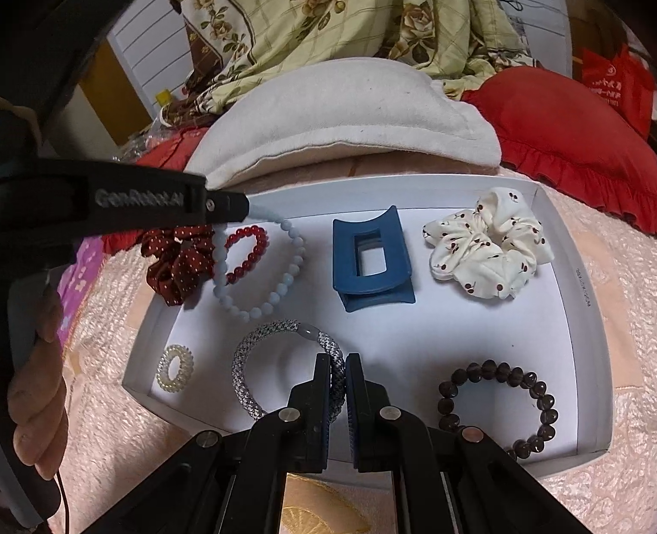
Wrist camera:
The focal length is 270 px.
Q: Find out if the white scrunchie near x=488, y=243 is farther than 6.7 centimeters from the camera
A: yes
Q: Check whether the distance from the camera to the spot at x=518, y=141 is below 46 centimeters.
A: yes
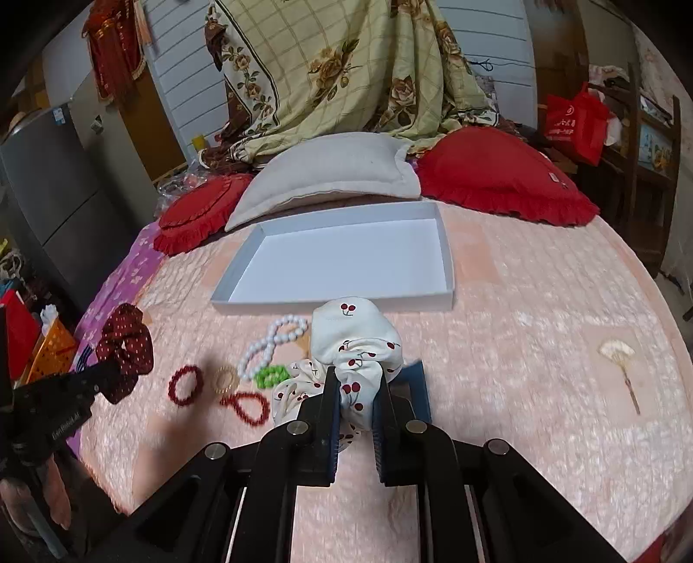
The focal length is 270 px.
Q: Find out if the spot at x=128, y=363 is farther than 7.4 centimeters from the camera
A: yes
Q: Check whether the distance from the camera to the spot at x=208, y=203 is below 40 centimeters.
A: no
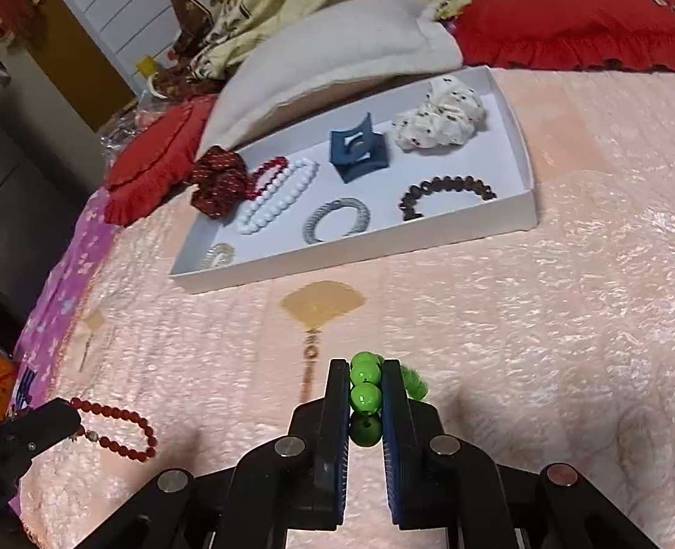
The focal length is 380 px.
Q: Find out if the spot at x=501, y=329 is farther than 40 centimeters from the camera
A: no
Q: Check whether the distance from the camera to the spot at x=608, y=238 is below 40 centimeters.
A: yes
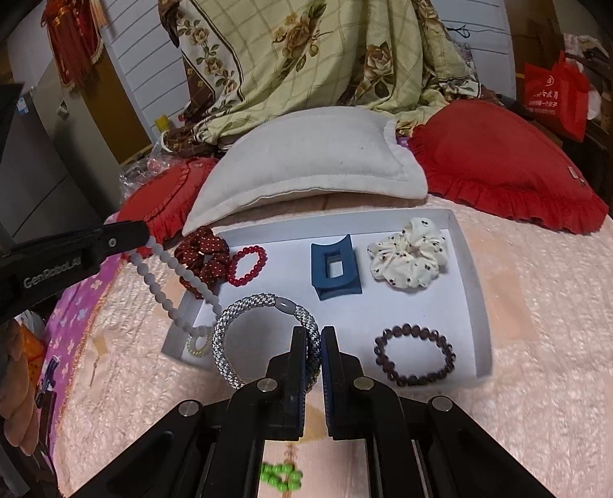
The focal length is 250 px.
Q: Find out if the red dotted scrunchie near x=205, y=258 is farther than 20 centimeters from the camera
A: yes
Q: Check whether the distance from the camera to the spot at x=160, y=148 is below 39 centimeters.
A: no
